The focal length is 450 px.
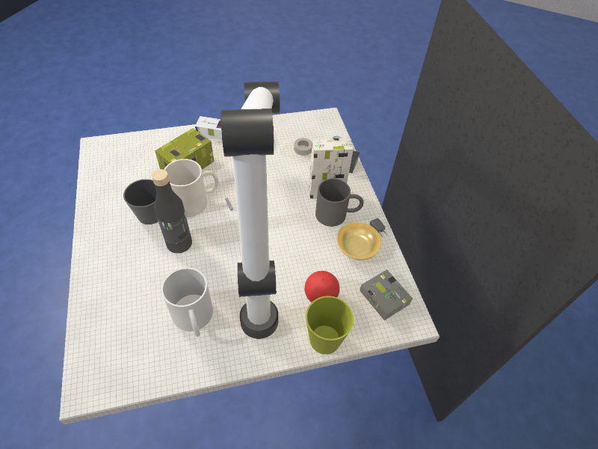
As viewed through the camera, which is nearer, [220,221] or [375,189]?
[220,221]

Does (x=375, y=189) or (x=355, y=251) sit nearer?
(x=355, y=251)

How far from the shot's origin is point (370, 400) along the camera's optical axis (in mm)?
1727

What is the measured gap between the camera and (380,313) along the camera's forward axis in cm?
96.6

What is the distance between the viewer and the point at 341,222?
3.672 feet

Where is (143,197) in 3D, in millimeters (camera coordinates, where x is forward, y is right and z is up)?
(1107, -382, 67)

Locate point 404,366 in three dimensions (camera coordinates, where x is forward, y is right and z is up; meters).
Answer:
(1.815, 0.424, -0.568)

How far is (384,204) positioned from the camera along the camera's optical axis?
1.86 metres

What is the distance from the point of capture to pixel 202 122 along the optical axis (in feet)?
4.20

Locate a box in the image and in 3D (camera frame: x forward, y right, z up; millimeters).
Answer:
(386, 294), at (976, 188, -151)

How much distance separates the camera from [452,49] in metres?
1.20

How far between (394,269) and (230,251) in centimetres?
38.4

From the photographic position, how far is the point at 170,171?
1.08m

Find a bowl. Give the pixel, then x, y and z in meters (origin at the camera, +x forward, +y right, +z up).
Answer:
[359, 241], at (1.089, 0.145, -0.040)

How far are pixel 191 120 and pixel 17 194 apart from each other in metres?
0.99

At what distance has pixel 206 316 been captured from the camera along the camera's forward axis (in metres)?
0.93

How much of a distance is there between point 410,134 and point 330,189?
0.55 meters

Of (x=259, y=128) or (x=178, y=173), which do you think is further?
(x=178, y=173)

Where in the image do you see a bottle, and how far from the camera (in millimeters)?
(170, 215), 942 millimeters

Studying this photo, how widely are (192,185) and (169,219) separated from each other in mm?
122
